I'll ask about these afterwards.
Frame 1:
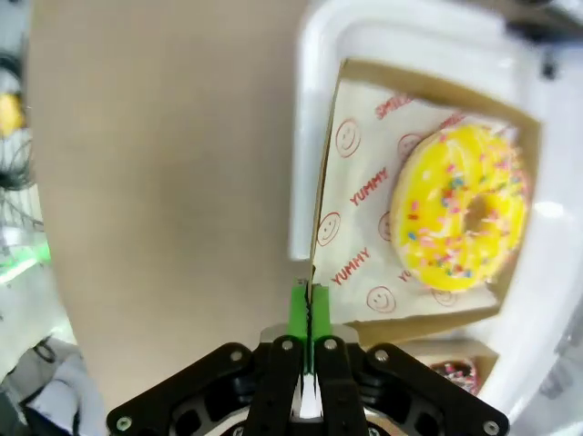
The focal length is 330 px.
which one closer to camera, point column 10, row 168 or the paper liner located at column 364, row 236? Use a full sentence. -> Of point column 10, row 168 and the paper liner located at column 364, row 236, the one in front from the camera's view is the paper liner located at column 364, row 236.
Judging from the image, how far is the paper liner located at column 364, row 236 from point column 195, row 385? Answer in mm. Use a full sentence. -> A string stretched from the paper liner located at column 364, row 236 to point column 195, row 385 would measure 145mm.
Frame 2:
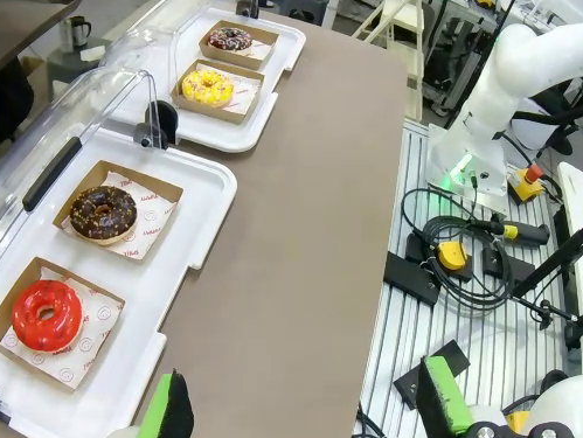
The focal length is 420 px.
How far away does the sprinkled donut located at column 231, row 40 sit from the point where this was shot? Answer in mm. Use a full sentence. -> In camera coordinates, the sprinkled donut located at column 231, row 40 has a depth of 833mm.
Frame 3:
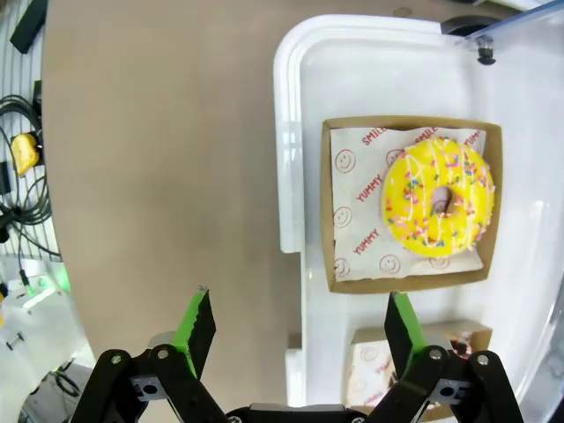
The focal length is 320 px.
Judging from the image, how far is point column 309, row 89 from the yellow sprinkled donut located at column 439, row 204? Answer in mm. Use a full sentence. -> The straight-line distance between point column 309, row 89 and the yellow sprinkled donut located at column 439, row 204 is 137mm.
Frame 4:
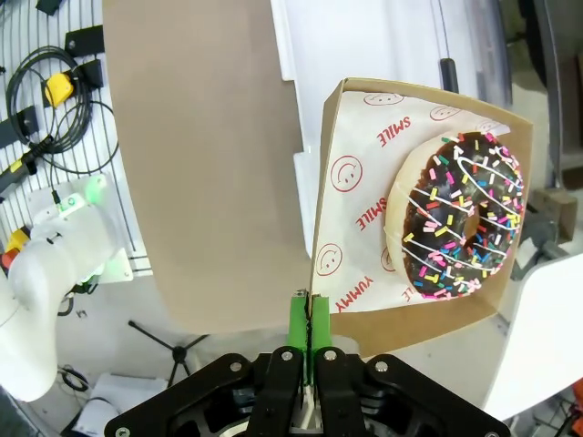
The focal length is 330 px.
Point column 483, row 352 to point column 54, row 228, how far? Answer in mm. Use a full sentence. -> Going straight from point column 483, row 352 to point column 54, row 228 covers 2406mm.
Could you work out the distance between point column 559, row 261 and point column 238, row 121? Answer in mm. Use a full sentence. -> The 3D distance between point column 559, row 261 and point column 238, row 121 comes to 792mm.
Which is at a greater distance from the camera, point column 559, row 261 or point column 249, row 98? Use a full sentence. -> Checking point column 559, row 261 against point column 249, row 98, the farther from the camera turns out to be point column 559, row 261.
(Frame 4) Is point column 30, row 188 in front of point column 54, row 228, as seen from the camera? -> no
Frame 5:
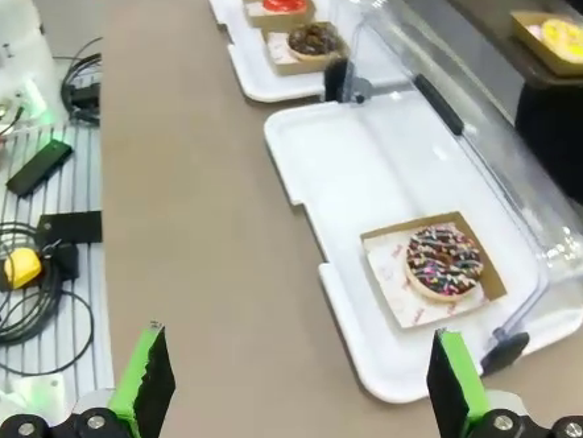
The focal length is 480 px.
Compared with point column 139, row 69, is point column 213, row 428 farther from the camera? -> no
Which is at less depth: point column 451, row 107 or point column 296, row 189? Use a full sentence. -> Between point column 451, row 107 and point column 296, row 189, the one that comes first in depth is point column 451, row 107.
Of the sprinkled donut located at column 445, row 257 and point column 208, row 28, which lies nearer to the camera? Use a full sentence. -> Weighing the sprinkled donut located at column 445, row 257 against point column 208, row 28 for camera distance, the nearer is the sprinkled donut located at column 445, row 257.
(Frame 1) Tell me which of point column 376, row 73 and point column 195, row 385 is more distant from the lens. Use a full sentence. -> From the camera's viewpoint, the farther of point column 376, row 73 and point column 195, row 385 is point column 376, row 73.
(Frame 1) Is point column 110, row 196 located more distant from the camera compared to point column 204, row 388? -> yes
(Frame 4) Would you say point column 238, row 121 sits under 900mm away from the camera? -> yes
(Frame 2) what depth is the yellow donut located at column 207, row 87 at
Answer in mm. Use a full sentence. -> The z-distance from the camera to the yellow donut located at column 207, row 87 is 742mm.
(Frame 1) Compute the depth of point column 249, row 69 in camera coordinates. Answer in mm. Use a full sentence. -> In camera coordinates, point column 249, row 69 has a depth of 207mm.
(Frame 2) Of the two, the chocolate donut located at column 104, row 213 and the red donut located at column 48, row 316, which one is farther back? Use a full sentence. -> Of the chocolate donut located at column 104, row 213 and the red donut located at column 48, row 316, the more distant from the viewpoint is the chocolate donut.
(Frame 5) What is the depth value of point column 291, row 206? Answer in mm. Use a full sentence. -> The distance between the lens and point column 291, row 206 is 638mm.
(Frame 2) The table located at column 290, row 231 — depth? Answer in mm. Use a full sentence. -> The distance from the camera to the table located at column 290, row 231 is 624mm.
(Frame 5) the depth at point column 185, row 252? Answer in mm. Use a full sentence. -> Along the camera's viewing axis, point column 185, row 252 is 590mm out.
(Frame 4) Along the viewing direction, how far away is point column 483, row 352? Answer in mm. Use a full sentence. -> The distance between the lens and point column 483, row 352 is 1891mm.
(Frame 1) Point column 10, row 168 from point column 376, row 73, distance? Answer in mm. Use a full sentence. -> The estimated distance from point column 376, row 73 to point column 10, row 168 is 550mm.
